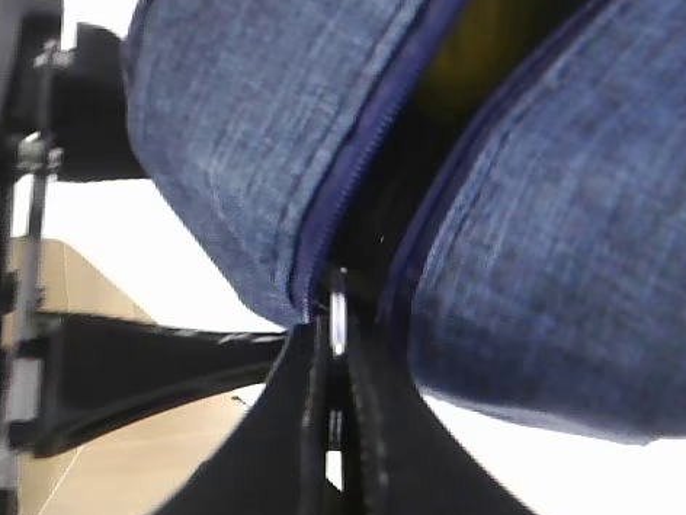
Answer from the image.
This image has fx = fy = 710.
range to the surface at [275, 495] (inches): 3
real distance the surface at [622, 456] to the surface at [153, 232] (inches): 10
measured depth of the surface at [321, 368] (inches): 4
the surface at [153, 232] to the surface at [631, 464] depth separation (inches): 4
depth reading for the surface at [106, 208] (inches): 15
